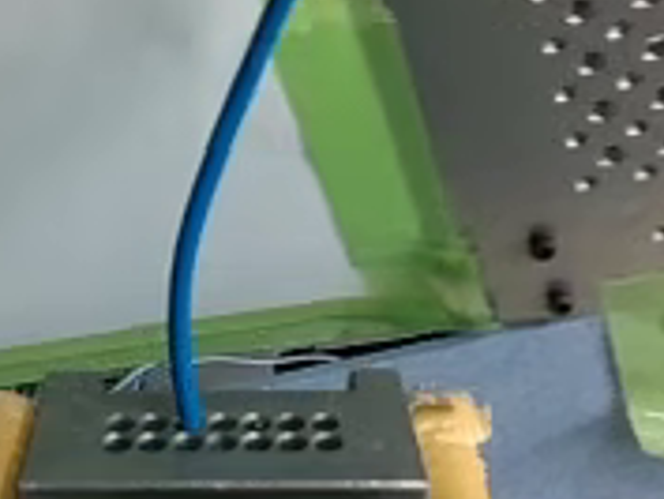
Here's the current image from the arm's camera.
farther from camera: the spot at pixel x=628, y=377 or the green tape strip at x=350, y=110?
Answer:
spot at pixel x=628, y=377
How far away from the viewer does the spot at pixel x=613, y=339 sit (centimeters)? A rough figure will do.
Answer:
47
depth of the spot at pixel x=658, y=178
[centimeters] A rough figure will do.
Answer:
42
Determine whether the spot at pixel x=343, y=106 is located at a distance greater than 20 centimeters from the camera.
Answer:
Yes.
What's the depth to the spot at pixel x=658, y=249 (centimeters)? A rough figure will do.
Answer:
44
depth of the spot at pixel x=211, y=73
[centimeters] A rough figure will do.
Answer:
40
